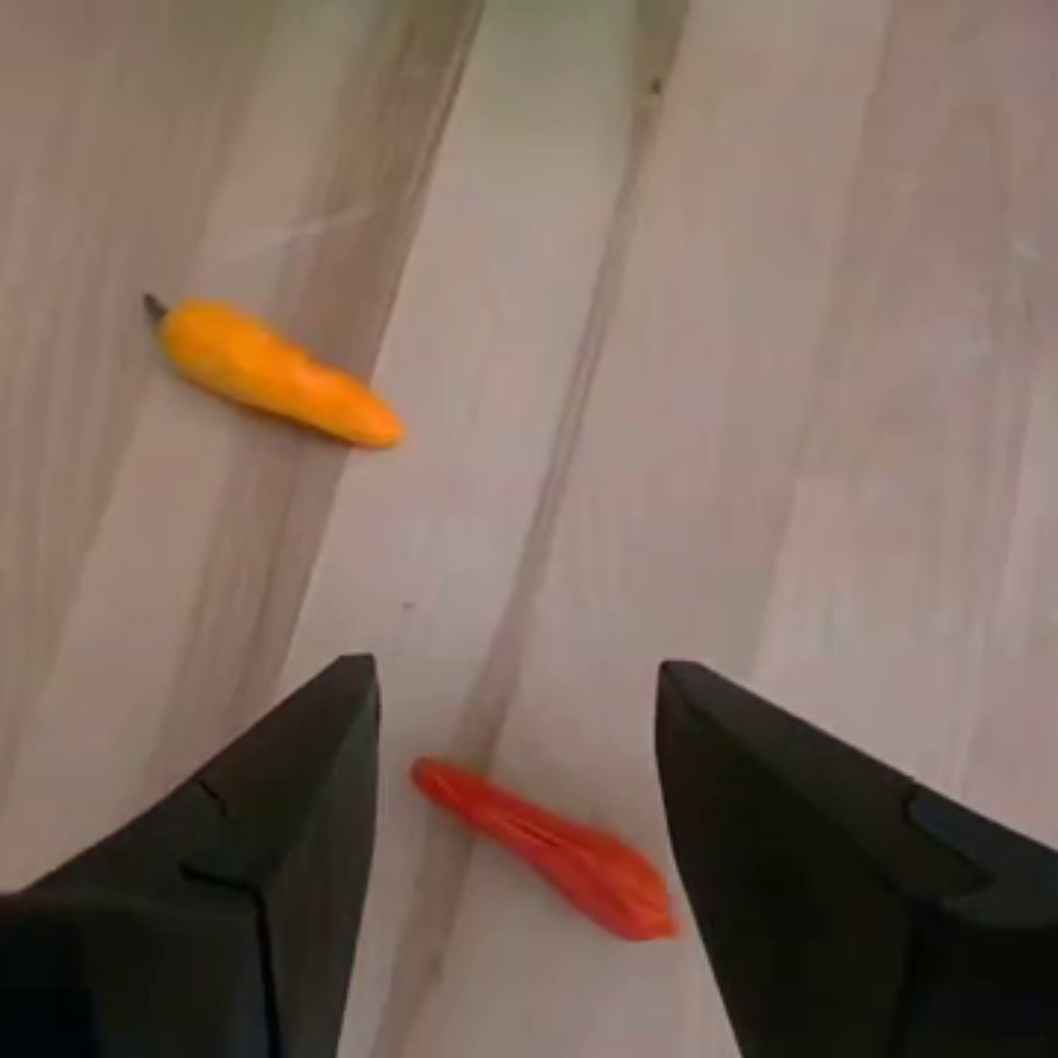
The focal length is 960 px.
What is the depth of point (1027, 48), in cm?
22.3
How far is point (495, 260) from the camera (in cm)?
21.3
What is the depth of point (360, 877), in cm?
9.3
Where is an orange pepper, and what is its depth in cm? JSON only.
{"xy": [233, 354], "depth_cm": 19.5}
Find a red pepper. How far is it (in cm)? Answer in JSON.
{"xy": [598, 871], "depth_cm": 18.0}
